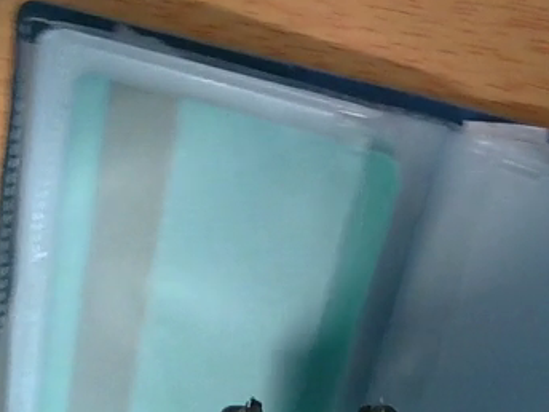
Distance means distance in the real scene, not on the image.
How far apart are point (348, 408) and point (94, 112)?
0.206 feet

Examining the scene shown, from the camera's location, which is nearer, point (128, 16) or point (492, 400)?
point (492, 400)

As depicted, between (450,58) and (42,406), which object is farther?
(42,406)

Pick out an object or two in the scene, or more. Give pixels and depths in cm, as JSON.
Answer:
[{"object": "credit cards", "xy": [230, 272], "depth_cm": 10.0}]

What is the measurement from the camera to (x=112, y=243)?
106 mm

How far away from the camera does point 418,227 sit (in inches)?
3.59

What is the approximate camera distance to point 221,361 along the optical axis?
0.341ft

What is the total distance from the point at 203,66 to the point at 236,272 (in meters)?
0.03

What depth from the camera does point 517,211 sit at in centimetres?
8.4

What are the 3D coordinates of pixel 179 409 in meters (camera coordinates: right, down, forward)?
(-0.016, 0.035, 0.109)

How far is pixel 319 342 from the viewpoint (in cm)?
9.7

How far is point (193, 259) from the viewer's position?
10.2 cm

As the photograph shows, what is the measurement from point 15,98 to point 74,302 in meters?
0.04

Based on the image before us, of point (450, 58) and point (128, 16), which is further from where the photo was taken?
point (128, 16)

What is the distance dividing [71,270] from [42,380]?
0.03 metres

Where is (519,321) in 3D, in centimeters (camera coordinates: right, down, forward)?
(3.4, 1.6, 8.5)

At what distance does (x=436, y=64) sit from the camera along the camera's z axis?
96 millimetres

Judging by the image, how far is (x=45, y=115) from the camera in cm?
10.8
